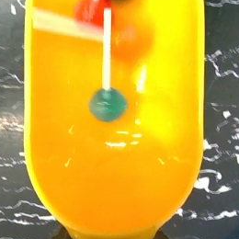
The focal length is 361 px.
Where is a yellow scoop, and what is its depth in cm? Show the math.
Pixel: (116, 125)
Opposite edges: (27, 168), (198, 168)
Apparent size = 198 − 27 = 171 px
Actual size ≈ 5.4 cm
Distance from the camera = focal length × actual size / apparent size = 361 × 5.4 / 171 = 11.4 cm
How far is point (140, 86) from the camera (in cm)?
12.0
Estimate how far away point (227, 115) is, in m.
0.34
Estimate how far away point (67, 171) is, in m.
0.12
